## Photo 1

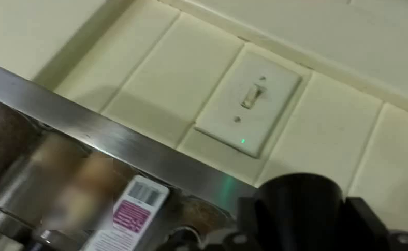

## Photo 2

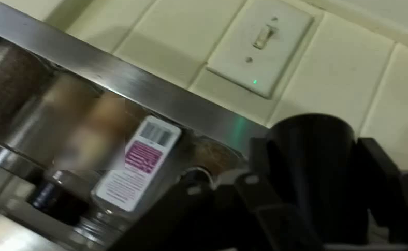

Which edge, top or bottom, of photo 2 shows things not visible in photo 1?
bottom

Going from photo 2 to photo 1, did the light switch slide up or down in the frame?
down

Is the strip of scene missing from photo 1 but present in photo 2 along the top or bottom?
bottom

